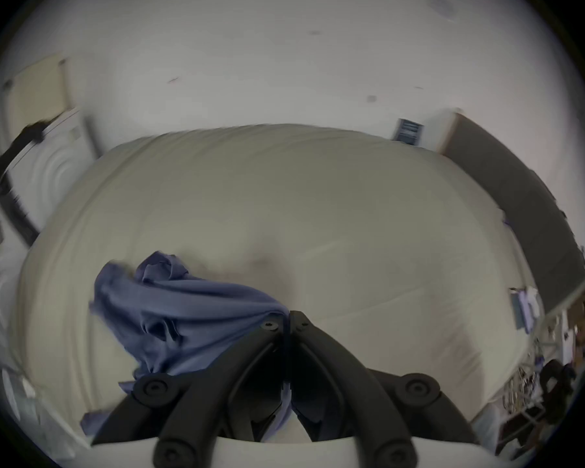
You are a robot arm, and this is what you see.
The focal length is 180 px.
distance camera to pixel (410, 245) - 36.1 centimeters
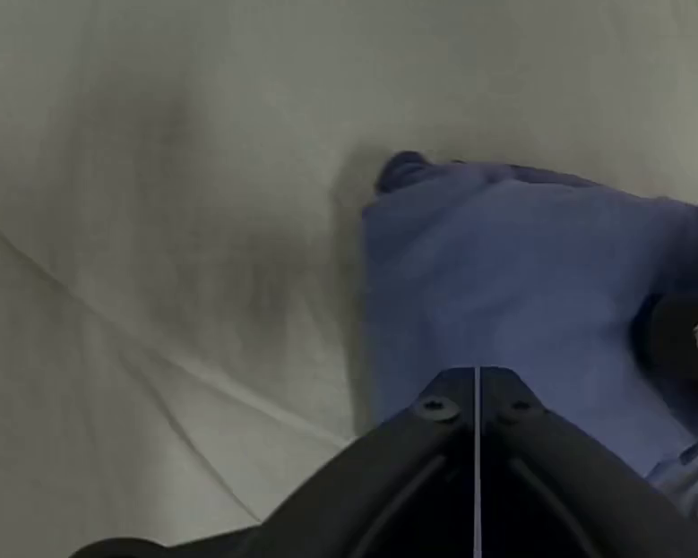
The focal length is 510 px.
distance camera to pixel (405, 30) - 23.7 centimeters
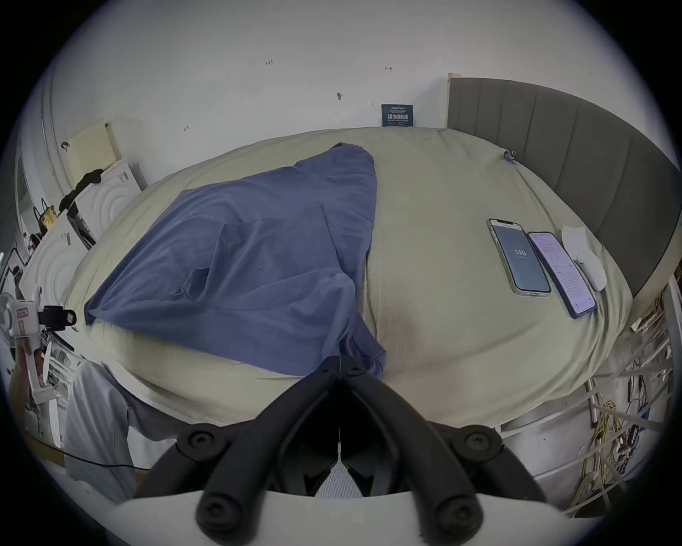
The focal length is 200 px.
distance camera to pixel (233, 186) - 41.0 centimeters
